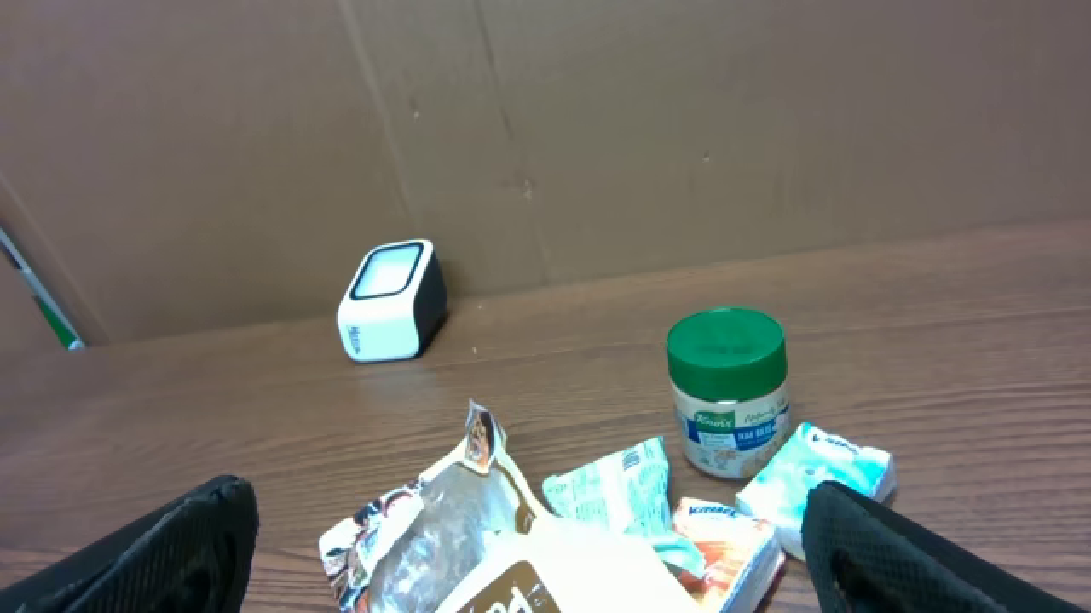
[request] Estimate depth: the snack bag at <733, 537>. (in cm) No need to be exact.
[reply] 26
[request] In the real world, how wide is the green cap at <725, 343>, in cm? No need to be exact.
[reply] 6
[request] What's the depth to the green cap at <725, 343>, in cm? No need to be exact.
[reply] 32
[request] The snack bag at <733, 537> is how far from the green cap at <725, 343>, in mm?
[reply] 104
